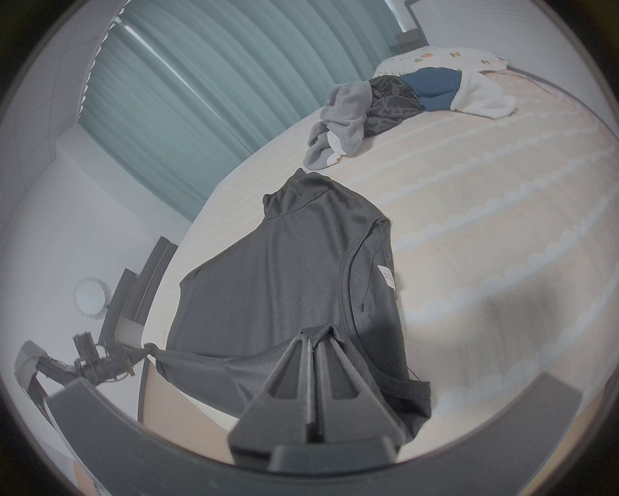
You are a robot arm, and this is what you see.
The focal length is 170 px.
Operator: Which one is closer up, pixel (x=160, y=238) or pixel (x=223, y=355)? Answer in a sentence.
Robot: Pixel (x=223, y=355) is closer.
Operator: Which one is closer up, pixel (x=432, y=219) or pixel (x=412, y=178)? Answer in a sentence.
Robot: Pixel (x=432, y=219) is closer.
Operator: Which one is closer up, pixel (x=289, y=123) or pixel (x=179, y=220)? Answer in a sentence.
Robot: Pixel (x=289, y=123) is closer.
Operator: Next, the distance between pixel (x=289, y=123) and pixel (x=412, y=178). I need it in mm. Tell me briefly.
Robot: About 1490 millimetres.
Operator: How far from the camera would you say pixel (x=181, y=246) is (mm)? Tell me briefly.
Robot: Approximately 922 millimetres.
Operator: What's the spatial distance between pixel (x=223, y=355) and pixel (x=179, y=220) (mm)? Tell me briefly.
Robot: roughly 2770 millimetres
